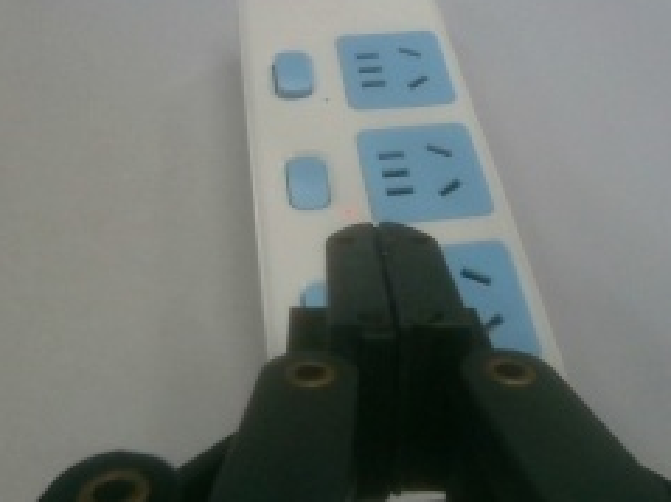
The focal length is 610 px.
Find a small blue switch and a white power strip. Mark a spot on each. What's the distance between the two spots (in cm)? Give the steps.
Small blue switch: pixel (290, 63), depth: about 19.7 cm
White power strip: pixel (366, 138), depth: about 18.2 cm
Offset in the image plane: about 3.5 cm
Depth offset = 19.7 - 18.2 = 1.5 cm
Straight-line distance = sqrt(offset in the image plane^2 + depth offset^2) = sqrt(3.5^2 + 1.5^2) = 3.8 cm
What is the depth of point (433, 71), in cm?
19.8
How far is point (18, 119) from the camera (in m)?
0.221
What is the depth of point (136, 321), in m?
0.181
